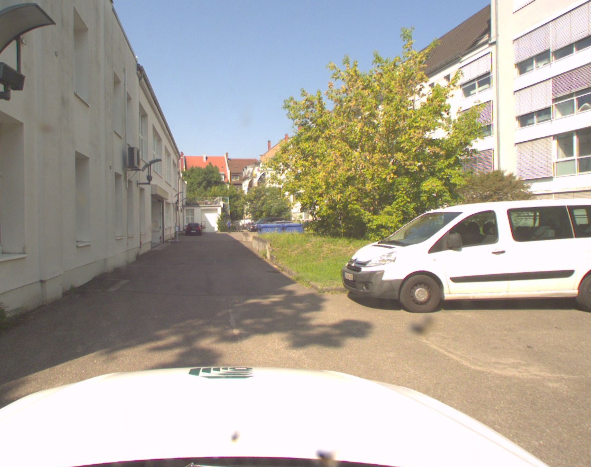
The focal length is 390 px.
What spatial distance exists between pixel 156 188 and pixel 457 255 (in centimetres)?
1776

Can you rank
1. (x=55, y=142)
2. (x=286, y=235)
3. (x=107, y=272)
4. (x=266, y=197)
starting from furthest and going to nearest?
(x=266, y=197)
(x=286, y=235)
(x=107, y=272)
(x=55, y=142)

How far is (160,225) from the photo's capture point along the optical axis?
27.3m

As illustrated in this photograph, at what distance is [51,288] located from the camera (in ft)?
22.7

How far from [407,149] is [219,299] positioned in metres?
10.7

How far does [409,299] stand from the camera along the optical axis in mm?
7276

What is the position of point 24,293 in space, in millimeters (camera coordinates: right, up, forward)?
(-4621, -1036, 5898)

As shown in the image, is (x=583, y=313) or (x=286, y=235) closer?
(x=583, y=313)

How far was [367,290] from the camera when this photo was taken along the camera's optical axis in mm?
7415

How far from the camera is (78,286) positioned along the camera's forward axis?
8.40 m

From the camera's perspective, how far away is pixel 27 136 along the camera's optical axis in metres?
5.98

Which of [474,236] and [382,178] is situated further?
[382,178]

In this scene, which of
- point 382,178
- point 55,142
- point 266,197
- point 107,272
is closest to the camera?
point 55,142

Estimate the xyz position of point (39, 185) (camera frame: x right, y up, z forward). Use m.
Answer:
(-4.79, 0.88, 6.46)

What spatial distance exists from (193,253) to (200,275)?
809 centimetres

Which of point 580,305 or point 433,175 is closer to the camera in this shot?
point 580,305

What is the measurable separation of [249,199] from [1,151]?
59.1 m

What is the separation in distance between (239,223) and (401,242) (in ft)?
206

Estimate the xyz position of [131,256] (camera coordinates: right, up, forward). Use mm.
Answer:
(-6755, -947, 14933)

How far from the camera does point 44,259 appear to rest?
6537mm

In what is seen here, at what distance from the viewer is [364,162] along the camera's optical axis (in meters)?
15.9

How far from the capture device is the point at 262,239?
18236 millimetres

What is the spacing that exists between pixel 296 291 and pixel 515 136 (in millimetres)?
22526
